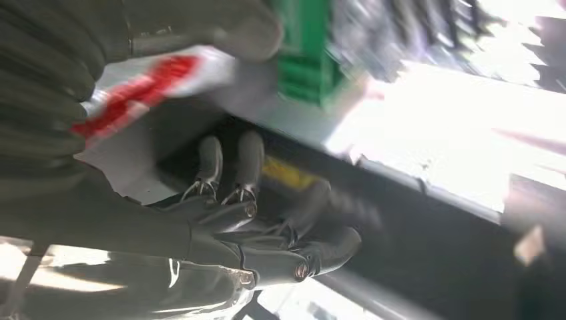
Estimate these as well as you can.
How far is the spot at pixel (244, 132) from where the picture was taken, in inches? 15.6
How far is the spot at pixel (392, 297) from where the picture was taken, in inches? 9.8
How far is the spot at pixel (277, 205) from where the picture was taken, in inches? 12.2
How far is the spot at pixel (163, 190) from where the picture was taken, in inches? 14.7
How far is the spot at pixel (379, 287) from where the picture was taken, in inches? 10.0
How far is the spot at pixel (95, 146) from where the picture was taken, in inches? 11.0
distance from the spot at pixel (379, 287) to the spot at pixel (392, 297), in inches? 0.5
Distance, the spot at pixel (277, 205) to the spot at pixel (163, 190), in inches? 6.4
